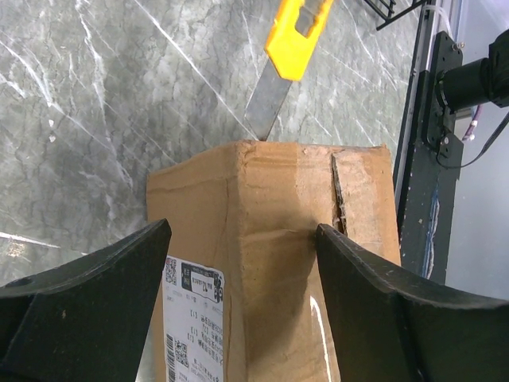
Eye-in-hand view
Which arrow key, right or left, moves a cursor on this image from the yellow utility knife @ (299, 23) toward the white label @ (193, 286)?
left
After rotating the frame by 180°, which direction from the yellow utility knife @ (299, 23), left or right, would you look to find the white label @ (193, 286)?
right
